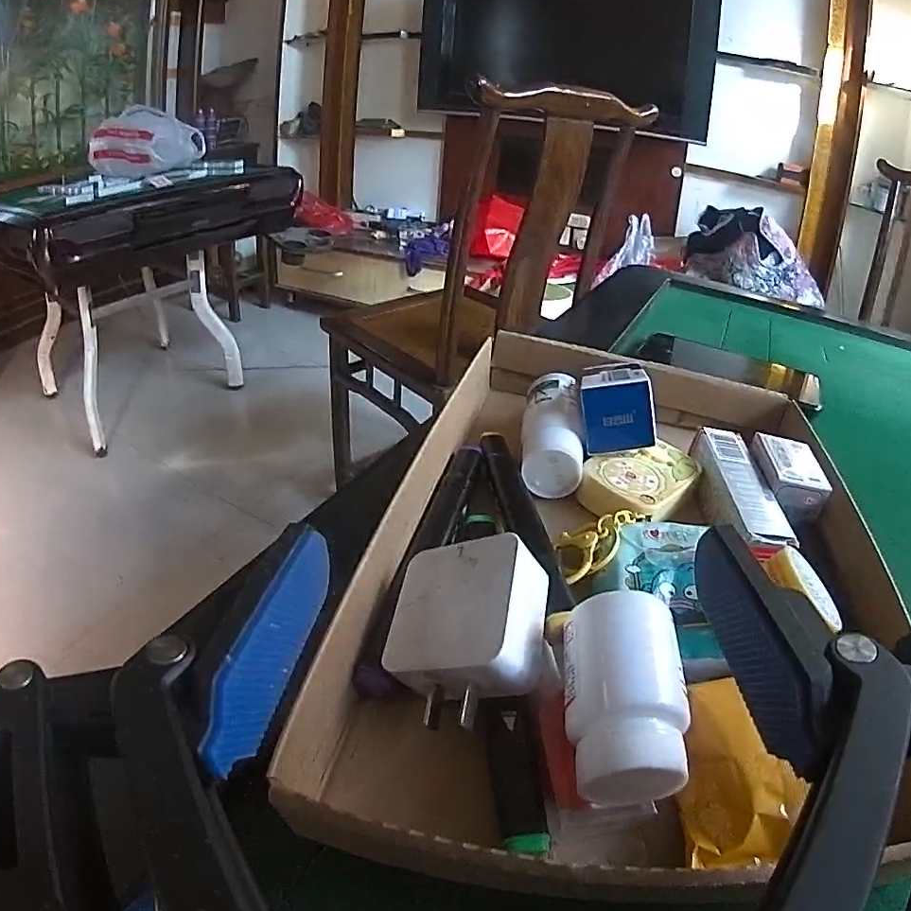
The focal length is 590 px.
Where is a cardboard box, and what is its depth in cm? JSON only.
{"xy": [376, 566], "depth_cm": 19.0}
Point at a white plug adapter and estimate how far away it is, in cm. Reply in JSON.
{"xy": [467, 618], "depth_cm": 16.3}
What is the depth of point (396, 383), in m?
1.104
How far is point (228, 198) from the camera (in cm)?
140.2
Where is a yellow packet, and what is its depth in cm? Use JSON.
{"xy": [735, 774], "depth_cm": 12.6}
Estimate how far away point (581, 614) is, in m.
0.162
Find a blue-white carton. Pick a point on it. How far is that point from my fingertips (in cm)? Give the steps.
Where the fingertips would meet: pixel (510, 524), depth ~ 13.1 cm
Blue-white carton: pixel (617, 407), depth ~ 27.3 cm
Forward = object depth - fingertip depth = 27.3 - 13.1 = 14.2 cm
Right of the fingertips ~ 5.0 cm
Down from the fingertips ~ -1.8 cm
Straight-line distance = sqrt(forward**2 + right**2 + down**2) = sqrt(14.2**2 + 5.0**2 + (-1.8)**2) = 15.2 cm
